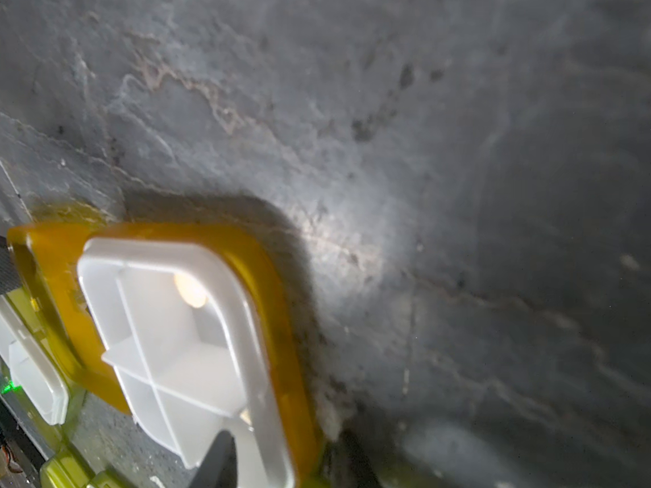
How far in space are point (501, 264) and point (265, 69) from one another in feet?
0.17

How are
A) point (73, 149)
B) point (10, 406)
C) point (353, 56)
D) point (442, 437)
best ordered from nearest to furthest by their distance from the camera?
1. point (353, 56)
2. point (442, 437)
3. point (73, 149)
4. point (10, 406)

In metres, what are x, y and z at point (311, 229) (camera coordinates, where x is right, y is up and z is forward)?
(-0.003, 0.003, 0.080)

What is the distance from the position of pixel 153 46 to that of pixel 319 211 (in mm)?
53

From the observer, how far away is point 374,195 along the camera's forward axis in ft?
0.23

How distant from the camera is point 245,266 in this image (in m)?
0.08

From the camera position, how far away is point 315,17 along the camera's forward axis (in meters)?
0.06

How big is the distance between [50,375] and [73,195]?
0.308 feet

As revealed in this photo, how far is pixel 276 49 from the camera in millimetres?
69

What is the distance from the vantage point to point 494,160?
5.9cm

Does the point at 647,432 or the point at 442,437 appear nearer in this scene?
the point at 647,432

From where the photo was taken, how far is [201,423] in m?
0.10

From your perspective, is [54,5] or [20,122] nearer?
[54,5]

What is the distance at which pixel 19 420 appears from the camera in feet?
1.15

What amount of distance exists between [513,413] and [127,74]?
0.360 ft

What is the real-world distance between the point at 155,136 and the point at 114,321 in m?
0.05

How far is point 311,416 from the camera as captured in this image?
0.339 ft

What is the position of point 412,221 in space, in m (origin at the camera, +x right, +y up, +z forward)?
(0.015, 0.004, 0.069)

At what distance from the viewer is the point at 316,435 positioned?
105 mm

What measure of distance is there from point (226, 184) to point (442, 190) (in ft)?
0.16

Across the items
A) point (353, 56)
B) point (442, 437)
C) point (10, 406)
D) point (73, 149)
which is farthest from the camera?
point (10, 406)

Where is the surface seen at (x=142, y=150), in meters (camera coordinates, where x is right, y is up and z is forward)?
(-0.050, 0.024, 0.099)
